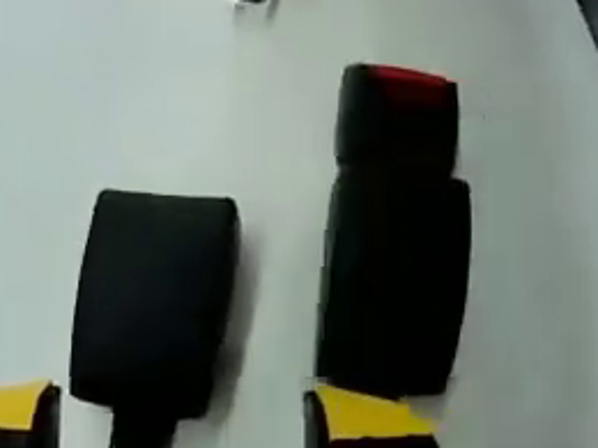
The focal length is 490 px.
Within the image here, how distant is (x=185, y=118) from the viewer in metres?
0.22

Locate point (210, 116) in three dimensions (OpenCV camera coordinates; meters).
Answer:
(-0.040, -0.050, 0.220)

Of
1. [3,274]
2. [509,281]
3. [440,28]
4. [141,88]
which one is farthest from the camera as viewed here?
[440,28]

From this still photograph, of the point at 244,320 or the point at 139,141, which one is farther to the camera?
the point at 139,141

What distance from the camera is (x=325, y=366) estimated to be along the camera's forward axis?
0.16 metres

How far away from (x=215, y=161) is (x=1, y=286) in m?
0.11

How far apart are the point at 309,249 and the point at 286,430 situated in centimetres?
7.2

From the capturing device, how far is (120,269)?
15.4 cm

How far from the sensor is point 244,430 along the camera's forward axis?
6.54 inches

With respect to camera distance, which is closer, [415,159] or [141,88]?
[415,159]

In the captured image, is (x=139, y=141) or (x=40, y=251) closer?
(x=40, y=251)

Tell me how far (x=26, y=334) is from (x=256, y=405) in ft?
0.31

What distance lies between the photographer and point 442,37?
25.8 centimetres

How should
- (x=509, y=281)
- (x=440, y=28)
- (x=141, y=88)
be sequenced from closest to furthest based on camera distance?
(x=509, y=281), (x=141, y=88), (x=440, y=28)

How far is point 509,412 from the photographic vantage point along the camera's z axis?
6.96 inches

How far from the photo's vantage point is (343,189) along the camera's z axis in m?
0.18

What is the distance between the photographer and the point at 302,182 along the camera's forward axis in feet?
0.69

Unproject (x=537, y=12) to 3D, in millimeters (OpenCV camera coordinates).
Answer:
(169, -130, 280)

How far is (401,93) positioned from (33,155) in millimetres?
169

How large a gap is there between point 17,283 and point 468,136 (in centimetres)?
21.7

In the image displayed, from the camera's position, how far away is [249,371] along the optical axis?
17.5 centimetres

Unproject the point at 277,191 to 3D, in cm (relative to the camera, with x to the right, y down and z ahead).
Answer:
(-0.9, -1.4, 20.7)
